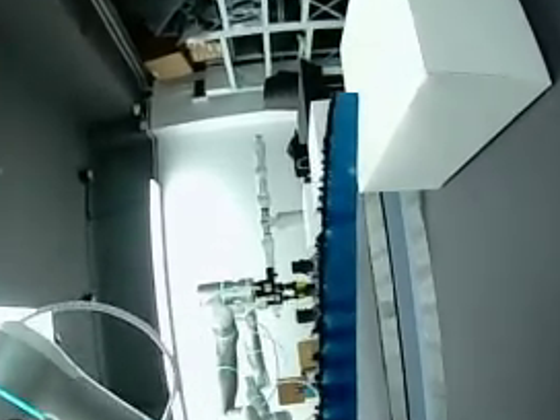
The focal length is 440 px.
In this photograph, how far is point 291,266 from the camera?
13.706 ft

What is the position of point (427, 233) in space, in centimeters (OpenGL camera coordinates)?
(28.5, -4.0, -81.0)

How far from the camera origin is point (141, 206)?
4.833 meters

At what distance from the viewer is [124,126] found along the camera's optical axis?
5.049m

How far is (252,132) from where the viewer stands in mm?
4879

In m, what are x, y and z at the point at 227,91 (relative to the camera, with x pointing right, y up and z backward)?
(-0.635, 1.410, -4.966)

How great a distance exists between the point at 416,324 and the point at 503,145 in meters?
0.756

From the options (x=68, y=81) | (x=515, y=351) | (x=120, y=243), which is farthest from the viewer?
(x=120, y=243)

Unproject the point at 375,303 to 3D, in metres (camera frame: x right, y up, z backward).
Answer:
(0.316, -0.306, -1.379)

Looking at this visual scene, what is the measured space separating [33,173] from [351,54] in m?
3.920

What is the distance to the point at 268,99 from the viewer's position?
455.6 cm

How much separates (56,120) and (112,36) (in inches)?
41.02

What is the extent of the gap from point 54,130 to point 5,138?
92.2 cm

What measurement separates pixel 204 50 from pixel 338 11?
4.633ft

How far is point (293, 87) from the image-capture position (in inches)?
175.57

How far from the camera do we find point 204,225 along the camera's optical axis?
4.731 metres

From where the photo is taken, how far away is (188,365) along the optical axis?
4.437m

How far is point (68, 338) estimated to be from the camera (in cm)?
388.7

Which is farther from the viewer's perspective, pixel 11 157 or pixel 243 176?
pixel 243 176

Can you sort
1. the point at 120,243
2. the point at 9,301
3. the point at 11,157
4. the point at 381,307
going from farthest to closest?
the point at 120,243 → the point at 11,157 → the point at 9,301 → the point at 381,307

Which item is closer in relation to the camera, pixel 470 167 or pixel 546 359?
pixel 546 359

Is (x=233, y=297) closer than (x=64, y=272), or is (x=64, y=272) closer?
(x=233, y=297)

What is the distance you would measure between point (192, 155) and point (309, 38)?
1.829m
